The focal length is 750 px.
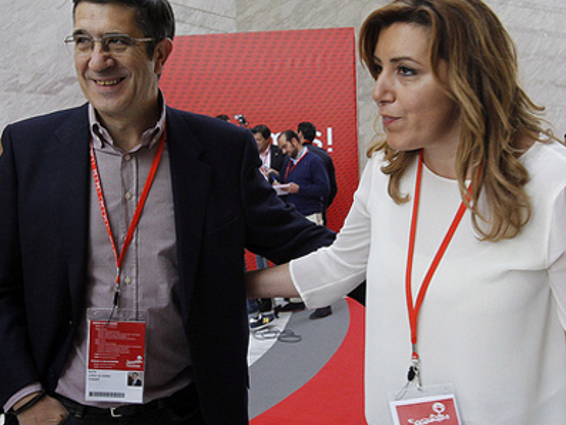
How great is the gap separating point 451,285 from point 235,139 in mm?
747

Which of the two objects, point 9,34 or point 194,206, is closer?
point 194,206

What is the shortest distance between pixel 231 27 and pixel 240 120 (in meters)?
4.84

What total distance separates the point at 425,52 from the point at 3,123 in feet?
27.2

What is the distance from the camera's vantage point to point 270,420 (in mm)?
4163

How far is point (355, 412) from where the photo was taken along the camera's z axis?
14.1 feet

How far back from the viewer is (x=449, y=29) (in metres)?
1.40

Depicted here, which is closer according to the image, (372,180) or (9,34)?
(372,180)

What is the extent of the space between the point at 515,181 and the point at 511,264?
0.49 ft

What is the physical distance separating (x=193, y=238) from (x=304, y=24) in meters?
13.2

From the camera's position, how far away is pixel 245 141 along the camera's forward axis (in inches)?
76.3

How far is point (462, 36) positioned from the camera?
4.60 feet

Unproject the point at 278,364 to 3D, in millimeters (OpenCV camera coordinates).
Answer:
(-31, 1097, 5390)

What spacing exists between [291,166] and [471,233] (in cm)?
591

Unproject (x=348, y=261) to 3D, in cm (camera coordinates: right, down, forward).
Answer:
(15, 12, 176)

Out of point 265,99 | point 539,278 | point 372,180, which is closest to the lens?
point 539,278

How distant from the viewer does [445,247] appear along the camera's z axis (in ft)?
4.71

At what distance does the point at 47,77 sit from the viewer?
367 inches

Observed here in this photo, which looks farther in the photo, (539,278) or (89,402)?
(89,402)

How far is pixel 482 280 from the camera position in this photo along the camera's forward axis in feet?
4.51

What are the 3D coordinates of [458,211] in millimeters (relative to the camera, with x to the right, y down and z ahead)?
(329, -1, 1440)

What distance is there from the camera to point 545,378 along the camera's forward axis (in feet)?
4.61

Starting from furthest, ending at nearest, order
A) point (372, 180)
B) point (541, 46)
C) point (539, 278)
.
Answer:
point (541, 46)
point (372, 180)
point (539, 278)
